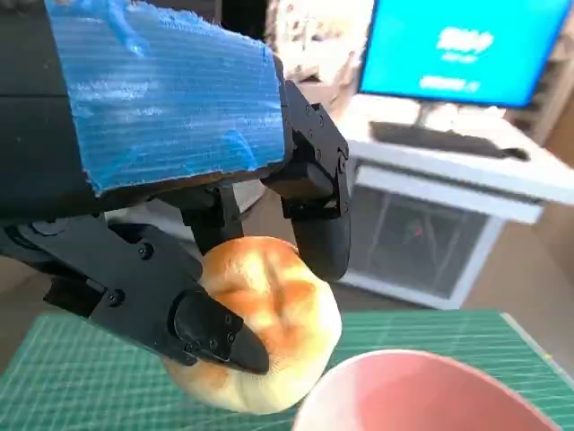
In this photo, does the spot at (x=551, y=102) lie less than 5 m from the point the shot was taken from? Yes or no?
Yes

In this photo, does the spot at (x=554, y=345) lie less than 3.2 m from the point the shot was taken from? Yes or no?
Yes

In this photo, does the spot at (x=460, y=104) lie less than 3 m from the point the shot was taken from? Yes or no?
Yes

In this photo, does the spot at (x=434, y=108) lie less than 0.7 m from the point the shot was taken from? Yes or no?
No

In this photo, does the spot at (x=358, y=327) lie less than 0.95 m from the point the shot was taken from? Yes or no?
Yes

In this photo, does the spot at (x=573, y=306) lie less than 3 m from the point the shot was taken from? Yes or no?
Yes

